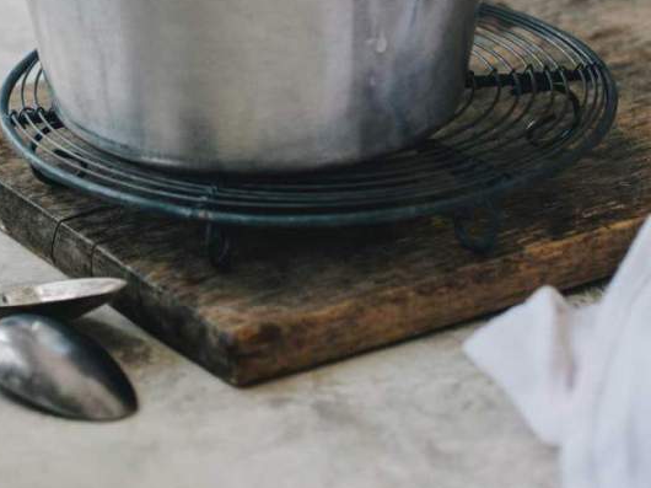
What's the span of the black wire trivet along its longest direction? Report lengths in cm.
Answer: 19.2 centimeters
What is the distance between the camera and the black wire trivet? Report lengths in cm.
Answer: 86.5 centimeters
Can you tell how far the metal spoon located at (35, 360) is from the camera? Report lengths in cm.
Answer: 80.5 centimeters
